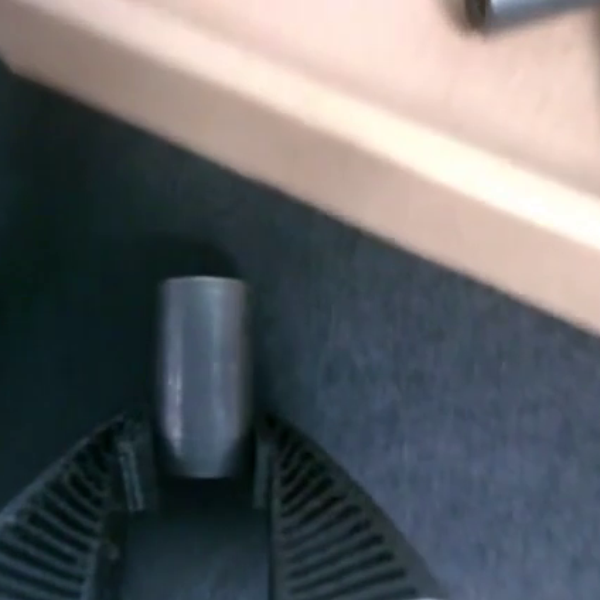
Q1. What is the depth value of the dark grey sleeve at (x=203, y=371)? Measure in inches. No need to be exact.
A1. About 5 in.

